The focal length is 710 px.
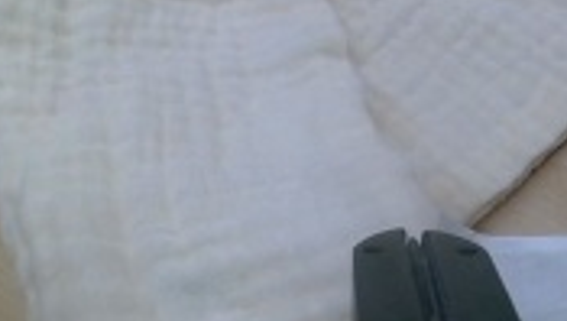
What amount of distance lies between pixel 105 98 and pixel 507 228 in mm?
97

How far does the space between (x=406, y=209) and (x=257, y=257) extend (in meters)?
0.030

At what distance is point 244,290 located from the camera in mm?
126

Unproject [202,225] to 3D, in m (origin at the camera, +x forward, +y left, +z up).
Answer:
(0.141, 0.016, -0.013)

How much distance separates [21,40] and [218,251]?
0.274 feet

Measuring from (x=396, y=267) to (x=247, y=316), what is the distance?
0.124ft

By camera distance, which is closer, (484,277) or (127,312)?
(484,277)

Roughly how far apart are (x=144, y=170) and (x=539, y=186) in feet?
0.275

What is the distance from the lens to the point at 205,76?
178 mm

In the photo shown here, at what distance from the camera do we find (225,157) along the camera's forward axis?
159 millimetres

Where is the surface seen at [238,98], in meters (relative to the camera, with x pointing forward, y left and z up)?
(0.173, 0.010, 0.014)

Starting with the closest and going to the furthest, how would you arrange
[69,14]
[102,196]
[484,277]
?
1. [484,277]
2. [102,196]
3. [69,14]

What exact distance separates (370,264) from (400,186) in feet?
0.159

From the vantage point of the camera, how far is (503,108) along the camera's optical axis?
0.156 meters

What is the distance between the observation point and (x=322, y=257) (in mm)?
129

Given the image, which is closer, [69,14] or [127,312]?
[127,312]

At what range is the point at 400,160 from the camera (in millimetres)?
151

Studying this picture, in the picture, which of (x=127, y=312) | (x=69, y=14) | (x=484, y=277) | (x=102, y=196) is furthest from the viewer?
(x=69, y=14)

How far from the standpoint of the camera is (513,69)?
0.163m

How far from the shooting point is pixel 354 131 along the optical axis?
0.160 meters

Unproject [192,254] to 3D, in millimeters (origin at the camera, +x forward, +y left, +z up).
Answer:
(135, 17, -18)

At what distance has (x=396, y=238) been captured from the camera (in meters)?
0.106

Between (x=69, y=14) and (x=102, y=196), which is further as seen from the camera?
(x=69, y=14)
